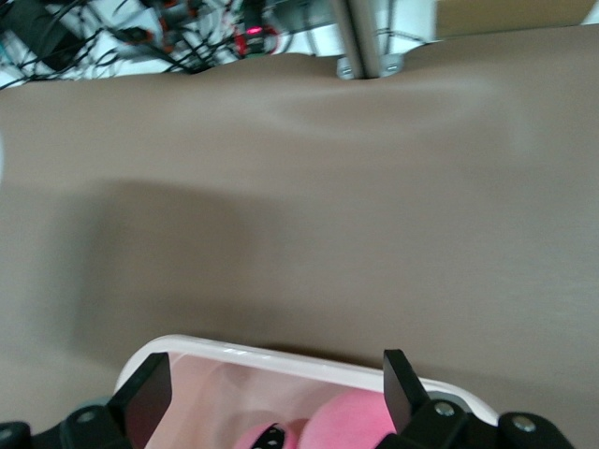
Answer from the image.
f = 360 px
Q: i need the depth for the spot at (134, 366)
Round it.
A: 0.32 m
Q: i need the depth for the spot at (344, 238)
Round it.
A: 0.44 m
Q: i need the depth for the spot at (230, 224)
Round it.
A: 0.49 m
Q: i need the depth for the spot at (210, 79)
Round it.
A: 0.55 m
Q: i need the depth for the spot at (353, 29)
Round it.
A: 0.38 m
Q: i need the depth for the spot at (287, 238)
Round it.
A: 0.46 m
